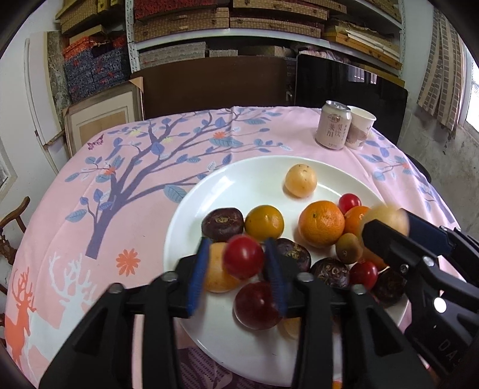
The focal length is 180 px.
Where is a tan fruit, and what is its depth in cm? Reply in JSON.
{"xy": [301, 180], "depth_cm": 21.1}
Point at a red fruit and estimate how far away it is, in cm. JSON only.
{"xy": [243, 255], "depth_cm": 10.8}
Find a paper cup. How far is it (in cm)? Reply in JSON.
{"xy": [363, 120], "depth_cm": 28.5}
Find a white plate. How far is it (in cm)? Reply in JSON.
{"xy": [232, 345], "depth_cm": 10.1}
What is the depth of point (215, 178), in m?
0.209
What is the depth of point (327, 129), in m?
0.311
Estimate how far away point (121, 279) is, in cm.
15.1
